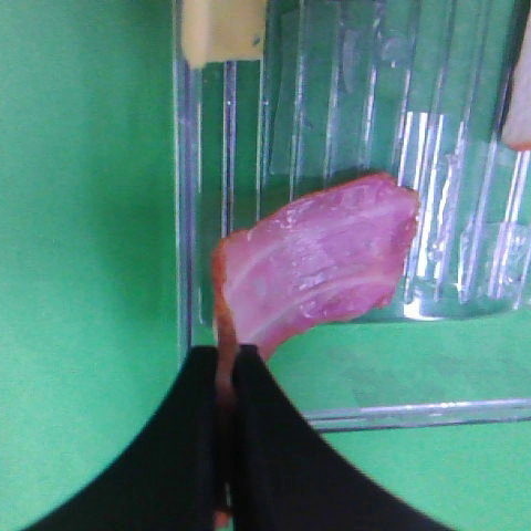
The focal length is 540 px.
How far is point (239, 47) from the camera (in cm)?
15.5
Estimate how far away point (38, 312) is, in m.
0.182
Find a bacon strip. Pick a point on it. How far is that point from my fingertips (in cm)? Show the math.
Where the fingertips would meet: at (219, 384), depth ≈ 12.1 cm
Bacon strip: at (326, 271), depth ≈ 17.5 cm
Ahead = object depth − fingertip depth = 17.5 − 12.1 = 5.4 cm
Right of the fingertips ≈ 3.5 cm
Down from the fingertips ≈ -2.2 cm
Total distance = √(ahead² + right² + down²) = √(5.4² + 3.5² + (-2.2)²) = 6.8 cm
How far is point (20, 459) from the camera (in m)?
0.200
